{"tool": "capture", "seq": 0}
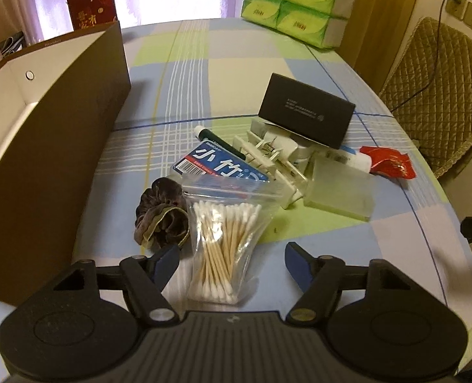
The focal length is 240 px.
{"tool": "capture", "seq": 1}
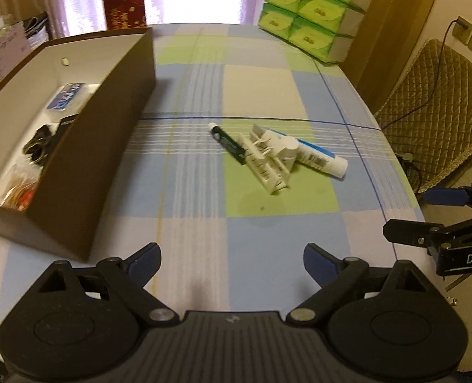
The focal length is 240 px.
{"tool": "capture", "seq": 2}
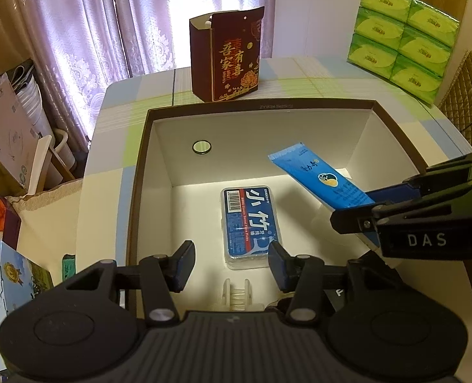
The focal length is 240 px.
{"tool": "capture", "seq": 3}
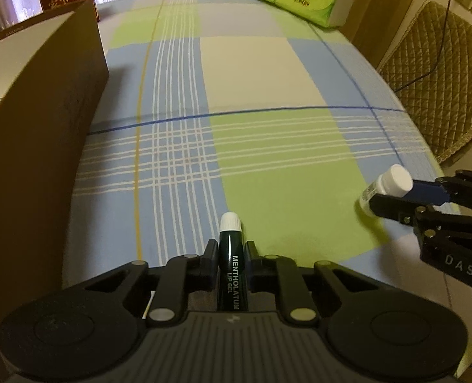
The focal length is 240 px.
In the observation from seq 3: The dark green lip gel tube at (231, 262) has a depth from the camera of 4.9 in.
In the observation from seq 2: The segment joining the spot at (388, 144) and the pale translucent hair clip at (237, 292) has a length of 8.6 in.
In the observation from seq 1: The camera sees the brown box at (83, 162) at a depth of 8.0 in.
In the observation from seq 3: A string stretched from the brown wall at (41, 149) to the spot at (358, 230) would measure 10.6 in.
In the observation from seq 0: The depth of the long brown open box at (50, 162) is 6.0 in.
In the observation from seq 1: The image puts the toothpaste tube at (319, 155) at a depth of 11.9 in.
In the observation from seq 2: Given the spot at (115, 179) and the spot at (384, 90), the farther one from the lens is the spot at (384, 90).
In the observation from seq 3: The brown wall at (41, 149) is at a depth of 5.2 in.
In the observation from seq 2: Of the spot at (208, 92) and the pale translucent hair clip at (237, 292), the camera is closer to the pale translucent hair clip at (237, 292).
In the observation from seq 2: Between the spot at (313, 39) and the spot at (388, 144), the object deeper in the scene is the spot at (313, 39).
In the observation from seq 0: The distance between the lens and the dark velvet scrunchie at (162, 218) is 6.5 in.
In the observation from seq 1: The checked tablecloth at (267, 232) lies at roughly 10.5 in from the camera.
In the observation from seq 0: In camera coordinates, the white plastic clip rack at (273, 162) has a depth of 8.3 in.
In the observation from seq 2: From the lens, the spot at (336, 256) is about 9.4 in away.
